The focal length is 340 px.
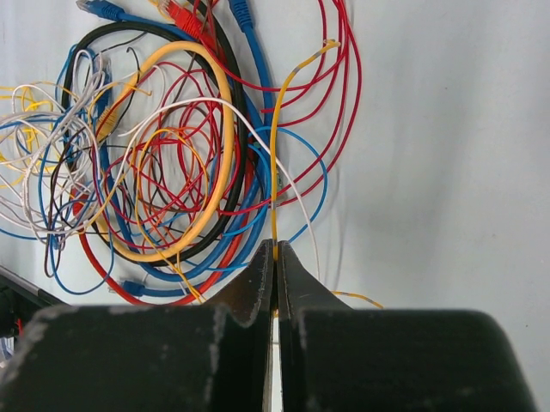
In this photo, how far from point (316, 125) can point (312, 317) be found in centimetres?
18.8

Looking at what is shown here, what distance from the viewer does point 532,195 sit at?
15.7 centimetres

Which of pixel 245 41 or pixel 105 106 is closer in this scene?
pixel 245 41

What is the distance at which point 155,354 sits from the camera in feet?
0.101

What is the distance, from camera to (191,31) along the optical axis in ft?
0.774

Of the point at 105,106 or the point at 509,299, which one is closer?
the point at 509,299

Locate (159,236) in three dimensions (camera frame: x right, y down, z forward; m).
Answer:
(-0.105, 0.025, 0.294)

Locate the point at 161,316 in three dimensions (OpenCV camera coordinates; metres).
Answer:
(-0.012, 0.011, 0.033)

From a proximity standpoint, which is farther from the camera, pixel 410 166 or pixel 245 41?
pixel 245 41

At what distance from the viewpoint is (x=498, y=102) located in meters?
0.160

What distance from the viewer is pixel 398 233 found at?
0.190 meters

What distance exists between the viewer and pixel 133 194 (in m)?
0.295

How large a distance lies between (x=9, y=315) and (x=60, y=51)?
1.102 feet

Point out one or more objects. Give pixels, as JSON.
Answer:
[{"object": "thin yellow wire", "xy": [275, 162]}]

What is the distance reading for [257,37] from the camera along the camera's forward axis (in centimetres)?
22.6

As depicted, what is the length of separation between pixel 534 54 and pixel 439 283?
11.9 cm

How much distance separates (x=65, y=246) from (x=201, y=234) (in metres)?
0.219

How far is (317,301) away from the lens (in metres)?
0.080
